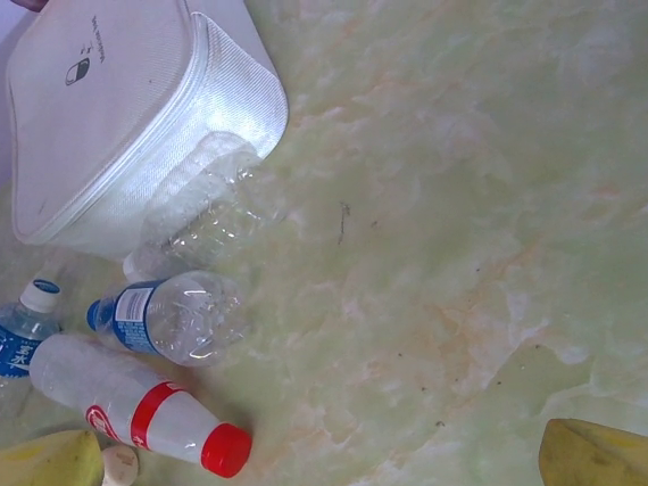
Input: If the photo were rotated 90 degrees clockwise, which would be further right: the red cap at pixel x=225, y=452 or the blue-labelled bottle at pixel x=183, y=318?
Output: The blue-labelled bottle.
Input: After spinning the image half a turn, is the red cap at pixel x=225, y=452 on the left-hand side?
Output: No.
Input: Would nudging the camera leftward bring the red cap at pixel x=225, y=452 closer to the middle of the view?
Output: Yes.
